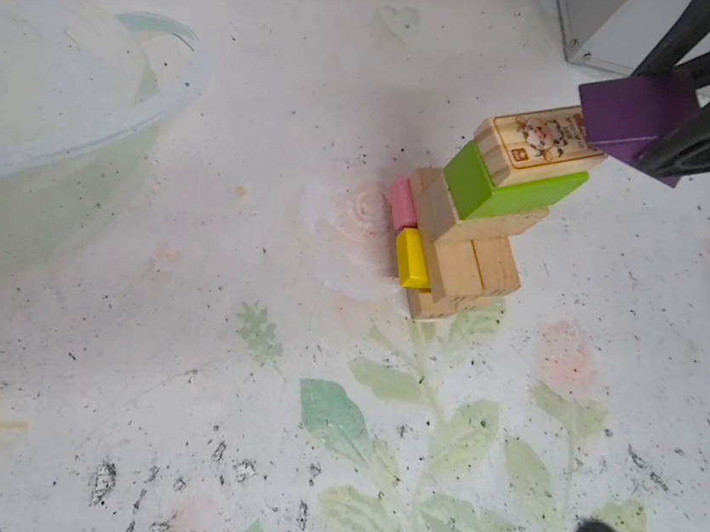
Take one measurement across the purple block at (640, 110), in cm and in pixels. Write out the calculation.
True span: about 3.0 cm
Edge pixels: (635, 76), (647, 149)
Span in pixels = sqrt((647 - 635)^2 + (149 - 76)^2) = 74 px
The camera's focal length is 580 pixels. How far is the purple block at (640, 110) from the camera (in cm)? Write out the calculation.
Depth = focal length * true span / span in pixels = 580 * 3.0 / 74 = 23.5 cm
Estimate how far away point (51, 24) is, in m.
0.372
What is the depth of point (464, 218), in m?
0.299
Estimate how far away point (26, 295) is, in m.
0.307
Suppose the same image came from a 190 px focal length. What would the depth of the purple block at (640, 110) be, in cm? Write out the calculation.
Depth = focal length * true span / span in pixels = 190 * 3.0 / 74 = 7.7 cm
